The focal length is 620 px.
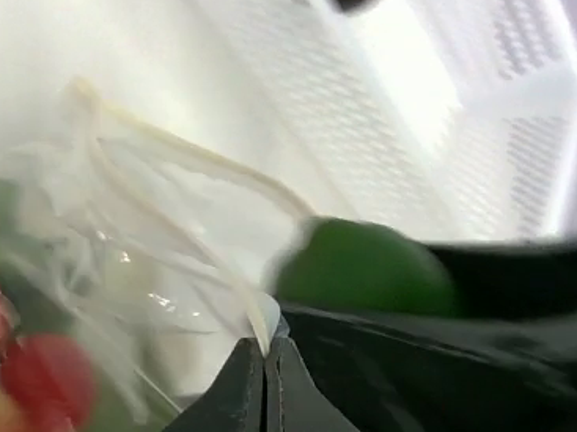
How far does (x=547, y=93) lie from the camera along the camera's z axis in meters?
0.548

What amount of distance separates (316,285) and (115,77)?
0.195 metres

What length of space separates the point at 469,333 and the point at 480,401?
0.017 metres

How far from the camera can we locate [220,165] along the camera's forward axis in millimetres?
370

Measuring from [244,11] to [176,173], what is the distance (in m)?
0.096

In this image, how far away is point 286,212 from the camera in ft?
1.313

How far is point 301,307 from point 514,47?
1.450ft

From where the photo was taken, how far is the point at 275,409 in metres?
0.096

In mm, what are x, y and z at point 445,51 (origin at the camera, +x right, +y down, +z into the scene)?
(137, -143, 557)

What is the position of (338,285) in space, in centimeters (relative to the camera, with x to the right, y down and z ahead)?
(1.5, 2.2, 19.0)

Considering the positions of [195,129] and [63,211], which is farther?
[195,129]

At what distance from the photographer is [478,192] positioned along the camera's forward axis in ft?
1.691

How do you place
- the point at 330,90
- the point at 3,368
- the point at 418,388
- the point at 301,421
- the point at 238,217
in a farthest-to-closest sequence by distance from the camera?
the point at 238,217 → the point at 330,90 → the point at 3,368 → the point at 418,388 → the point at 301,421

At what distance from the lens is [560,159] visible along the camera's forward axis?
50.5 cm

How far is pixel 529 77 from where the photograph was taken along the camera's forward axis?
554 millimetres

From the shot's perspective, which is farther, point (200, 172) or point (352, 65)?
point (200, 172)

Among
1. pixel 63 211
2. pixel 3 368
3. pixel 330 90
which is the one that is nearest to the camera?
pixel 3 368

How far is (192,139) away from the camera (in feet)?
1.182

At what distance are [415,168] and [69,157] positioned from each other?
184mm

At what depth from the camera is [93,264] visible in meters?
0.296

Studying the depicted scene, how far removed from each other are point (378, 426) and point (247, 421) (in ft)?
0.279

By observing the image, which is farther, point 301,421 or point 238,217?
point 238,217

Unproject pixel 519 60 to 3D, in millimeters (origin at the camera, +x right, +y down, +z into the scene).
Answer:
(198, -132, 549)
